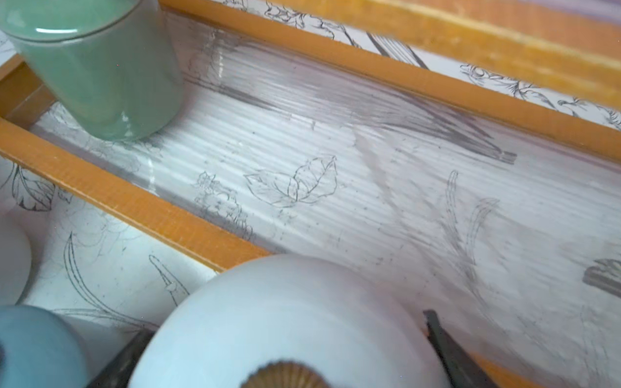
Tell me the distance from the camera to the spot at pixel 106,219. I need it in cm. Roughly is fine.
21
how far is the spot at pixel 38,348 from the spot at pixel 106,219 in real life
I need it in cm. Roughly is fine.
12
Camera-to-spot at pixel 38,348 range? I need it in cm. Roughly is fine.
11
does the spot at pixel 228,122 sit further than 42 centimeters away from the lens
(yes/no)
No.
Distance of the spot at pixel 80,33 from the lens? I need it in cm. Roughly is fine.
15
